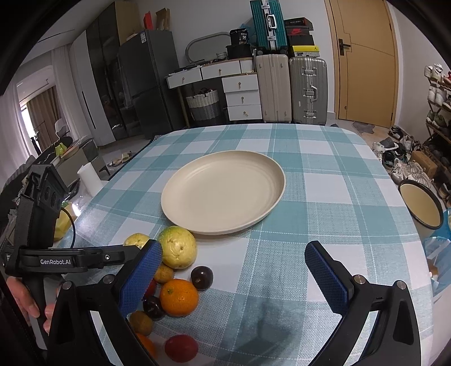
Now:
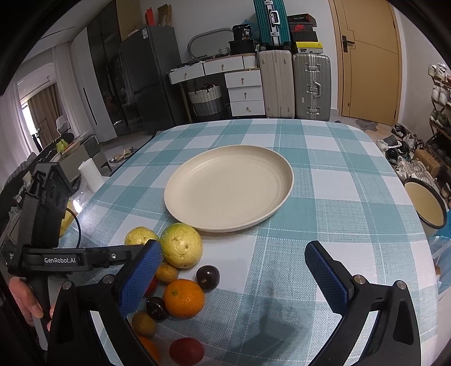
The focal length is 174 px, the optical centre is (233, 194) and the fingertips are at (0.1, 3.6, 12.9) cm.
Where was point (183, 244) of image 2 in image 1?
[178, 246]
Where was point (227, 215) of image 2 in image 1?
[221, 219]
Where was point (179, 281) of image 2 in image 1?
[175, 281]
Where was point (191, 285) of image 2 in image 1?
[185, 284]
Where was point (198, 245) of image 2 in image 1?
[192, 247]
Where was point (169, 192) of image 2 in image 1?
[166, 196]
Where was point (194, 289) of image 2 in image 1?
[188, 289]
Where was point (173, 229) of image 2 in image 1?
[169, 232]
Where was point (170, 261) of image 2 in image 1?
[165, 262]
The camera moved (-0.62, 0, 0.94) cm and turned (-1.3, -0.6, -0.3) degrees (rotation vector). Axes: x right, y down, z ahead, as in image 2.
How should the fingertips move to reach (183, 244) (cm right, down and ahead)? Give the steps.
In image 1: (178, 246)
Lens distortion: small
Without the rotation = (178, 246) rotated by (1.3, 0.6, 0.3) degrees = (180, 241)
Parallax in x = 180 - 183 = -3 px, too small to triangulate
Depth by eye ≈ 16.7 cm
Right of the camera ≈ -5.1 cm
Down from the camera ≈ 5.1 cm
From the fingertips = (right, down, depth) - fingertips = (-5.1, 5.1, 16.7) - (0.1, 3.6, 12.9) = (-5.2, 1.5, 3.8) cm
Between the fingers? no
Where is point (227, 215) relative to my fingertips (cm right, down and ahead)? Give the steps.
In image 1: (221, 219)
Lens distortion: small
Without the rotation = (221, 219) rotated by (1.3, 0.6, 0.3) degrees = (223, 215)
Parallax in x = 223 - 227 = -4 px, too small to triangulate
Depth by eye ≈ 23.1 cm
Right of the camera = (x - centre x) * depth / focal length = (227 - 233) * 23.1 / 174 = -0.8 cm
Down from the camera = (y - centre y) * depth / focal length = (215 - 194) * 23.1 / 174 = 2.8 cm
From the fingertips = (right, down, depth) - fingertips = (-0.8, 2.8, 23.1) - (0.1, 3.6, 12.9) = (-0.9, -0.8, 10.2) cm
Between the fingers? no
